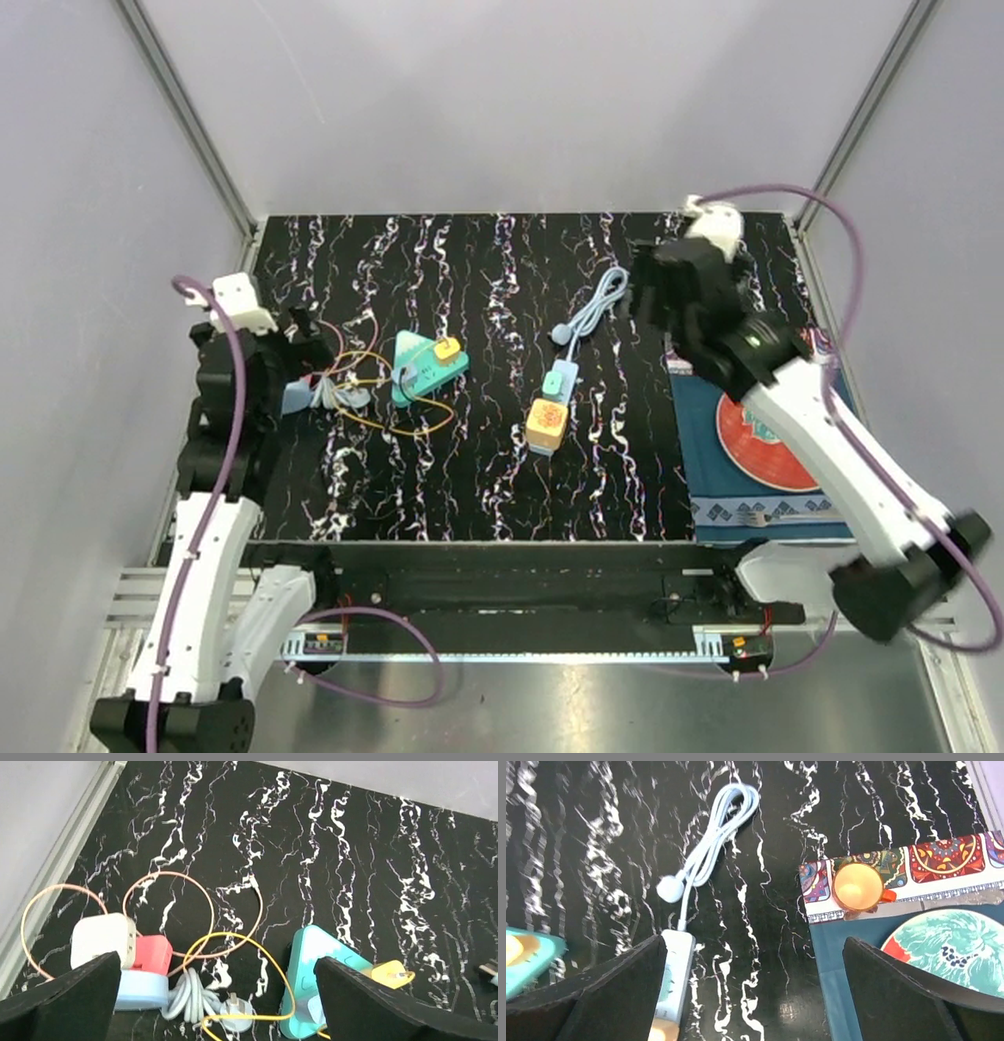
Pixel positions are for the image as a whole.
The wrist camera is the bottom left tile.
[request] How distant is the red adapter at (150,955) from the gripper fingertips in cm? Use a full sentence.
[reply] Distance from the claw tips to the red adapter at (150,955) is estimated at 25.2 centimeters.
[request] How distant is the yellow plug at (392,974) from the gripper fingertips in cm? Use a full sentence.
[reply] Distance from the claw tips to the yellow plug at (392,974) is estimated at 28.4 centimeters.
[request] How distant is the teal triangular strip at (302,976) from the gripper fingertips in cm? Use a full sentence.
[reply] Distance from the claw tips to the teal triangular strip at (302,976) is estimated at 26.4 centimeters.
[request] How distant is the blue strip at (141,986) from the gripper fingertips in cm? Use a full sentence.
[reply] Distance from the claw tips to the blue strip at (141,986) is estimated at 18.4 centimeters.
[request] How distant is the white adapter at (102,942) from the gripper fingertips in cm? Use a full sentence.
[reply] Distance from the claw tips to the white adapter at (102,942) is estimated at 21.0 centimeters.
